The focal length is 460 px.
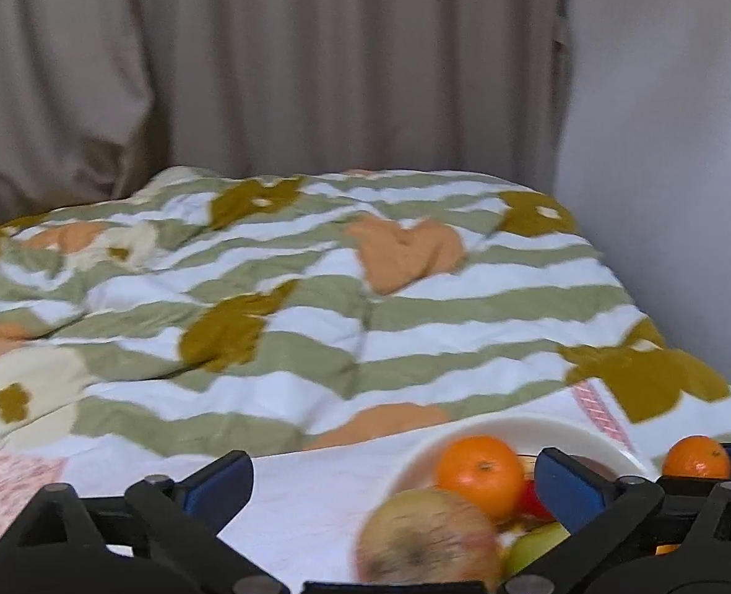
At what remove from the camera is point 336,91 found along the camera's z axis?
3.870 feet

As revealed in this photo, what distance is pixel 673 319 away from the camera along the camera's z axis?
809 millimetres

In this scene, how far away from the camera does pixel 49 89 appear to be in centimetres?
92.2

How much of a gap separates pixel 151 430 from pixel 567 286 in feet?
2.29

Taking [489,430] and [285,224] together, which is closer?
[489,430]

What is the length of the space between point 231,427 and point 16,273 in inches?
25.88

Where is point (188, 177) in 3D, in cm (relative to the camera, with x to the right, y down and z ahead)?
(-46.7, -32.2, 113.4)

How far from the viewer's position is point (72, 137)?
1.03m

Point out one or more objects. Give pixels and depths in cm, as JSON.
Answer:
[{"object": "bowl", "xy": [576, 434], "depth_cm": 28.1}, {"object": "apple", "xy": [428, 538], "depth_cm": 17.7}, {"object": "held mandarin", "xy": [696, 456], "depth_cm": 16.4}]

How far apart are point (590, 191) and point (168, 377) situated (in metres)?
1.04

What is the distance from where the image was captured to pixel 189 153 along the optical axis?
1209 millimetres

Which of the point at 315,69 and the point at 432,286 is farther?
the point at 315,69

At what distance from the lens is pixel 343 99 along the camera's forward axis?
1194 millimetres

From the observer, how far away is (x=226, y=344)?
656 millimetres

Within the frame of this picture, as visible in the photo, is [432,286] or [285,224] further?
[285,224]

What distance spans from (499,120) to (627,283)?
628 millimetres

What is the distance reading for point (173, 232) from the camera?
0.94m

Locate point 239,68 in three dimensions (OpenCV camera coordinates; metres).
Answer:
(-0.345, -0.625, 1.115)
